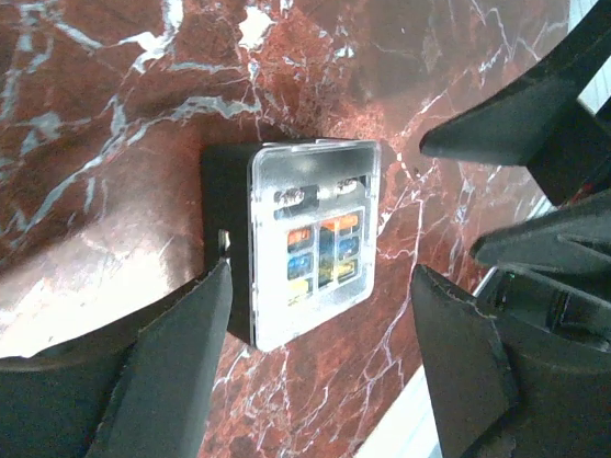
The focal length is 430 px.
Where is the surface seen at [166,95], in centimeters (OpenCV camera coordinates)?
(-5.4, -5.2, 16.7)

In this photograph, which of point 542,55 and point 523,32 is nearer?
point 523,32

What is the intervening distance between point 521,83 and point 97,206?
0.696 ft

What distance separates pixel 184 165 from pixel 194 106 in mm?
25

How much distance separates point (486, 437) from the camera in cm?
8.1

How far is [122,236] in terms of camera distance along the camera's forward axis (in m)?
0.17

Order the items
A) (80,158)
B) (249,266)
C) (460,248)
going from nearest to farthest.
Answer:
(80,158) → (249,266) → (460,248)

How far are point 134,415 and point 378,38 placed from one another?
0.24 meters

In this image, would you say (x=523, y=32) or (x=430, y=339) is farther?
(x=523, y=32)

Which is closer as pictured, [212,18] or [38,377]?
[38,377]

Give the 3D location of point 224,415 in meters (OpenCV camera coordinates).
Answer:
(-0.042, 0.098, 0.228)

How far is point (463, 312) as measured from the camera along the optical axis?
97mm

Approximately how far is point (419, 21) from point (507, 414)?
0.27 m

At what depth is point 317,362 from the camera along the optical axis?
27.9 cm

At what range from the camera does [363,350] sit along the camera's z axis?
1.047ft

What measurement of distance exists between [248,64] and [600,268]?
0.613ft

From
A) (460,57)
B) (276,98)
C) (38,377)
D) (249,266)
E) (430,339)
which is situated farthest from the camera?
(460,57)

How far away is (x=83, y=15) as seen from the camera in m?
0.14

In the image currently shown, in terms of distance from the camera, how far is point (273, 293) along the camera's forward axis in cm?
18.0

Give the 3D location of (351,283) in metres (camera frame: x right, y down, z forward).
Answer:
(0.024, 0.028, 0.220)

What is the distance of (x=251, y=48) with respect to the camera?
0.19 m

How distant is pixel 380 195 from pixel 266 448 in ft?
0.57

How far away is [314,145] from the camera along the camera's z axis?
0.18m
